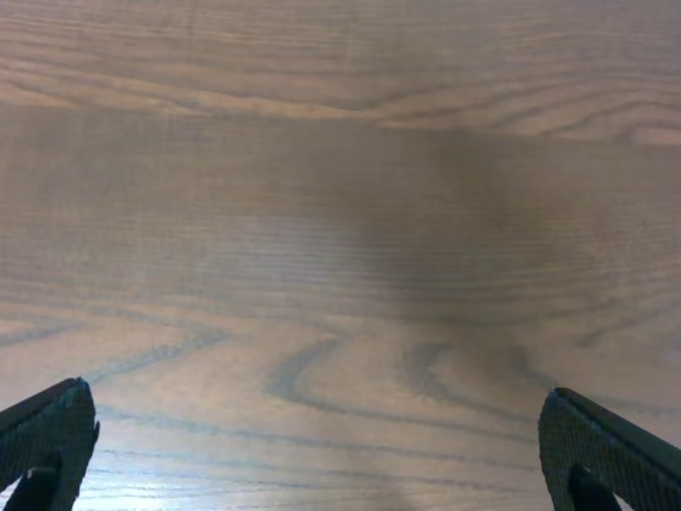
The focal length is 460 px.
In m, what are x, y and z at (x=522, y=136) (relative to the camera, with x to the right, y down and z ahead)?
(0.155, -0.101, 0.401)

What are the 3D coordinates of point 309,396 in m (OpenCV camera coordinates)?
(-0.021, 0.097, 0.315)

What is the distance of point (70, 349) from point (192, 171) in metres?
0.157

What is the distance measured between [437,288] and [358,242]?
6.9 cm

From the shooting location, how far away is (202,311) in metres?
0.323

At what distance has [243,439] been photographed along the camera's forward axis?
11.85 inches

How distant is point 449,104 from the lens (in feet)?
1.320

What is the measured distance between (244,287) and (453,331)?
0.155 m

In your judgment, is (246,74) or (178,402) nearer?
(178,402)

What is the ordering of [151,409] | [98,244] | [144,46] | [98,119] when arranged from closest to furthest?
[151,409], [98,244], [98,119], [144,46]

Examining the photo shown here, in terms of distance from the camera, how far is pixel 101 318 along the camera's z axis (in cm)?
31.3

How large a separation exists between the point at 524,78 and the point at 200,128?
0.946ft

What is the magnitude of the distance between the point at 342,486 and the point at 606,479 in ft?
0.830

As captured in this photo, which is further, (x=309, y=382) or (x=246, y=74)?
(x=246, y=74)

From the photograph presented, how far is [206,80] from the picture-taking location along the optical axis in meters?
0.382

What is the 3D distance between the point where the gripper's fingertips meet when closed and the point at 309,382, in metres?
0.229

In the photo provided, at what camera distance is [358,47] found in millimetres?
411

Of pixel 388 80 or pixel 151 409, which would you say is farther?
pixel 388 80

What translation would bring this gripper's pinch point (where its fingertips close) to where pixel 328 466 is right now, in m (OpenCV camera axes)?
(-0.002, 0.104, 0.208)

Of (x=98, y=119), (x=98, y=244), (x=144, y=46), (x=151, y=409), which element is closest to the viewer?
(x=151, y=409)

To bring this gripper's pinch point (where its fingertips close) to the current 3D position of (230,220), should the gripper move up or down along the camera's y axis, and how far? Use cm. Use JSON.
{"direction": "up", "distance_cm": 6.1}

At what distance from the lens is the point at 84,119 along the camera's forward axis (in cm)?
35.8

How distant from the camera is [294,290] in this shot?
1.102 ft

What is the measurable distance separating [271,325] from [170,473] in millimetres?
115

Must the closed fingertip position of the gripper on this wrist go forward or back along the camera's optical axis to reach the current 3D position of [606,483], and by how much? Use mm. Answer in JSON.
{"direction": "back", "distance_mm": 17}

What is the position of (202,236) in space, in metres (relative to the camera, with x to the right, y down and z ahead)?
(-0.104, -0.014, 0.340)

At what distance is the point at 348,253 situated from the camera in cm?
35.0
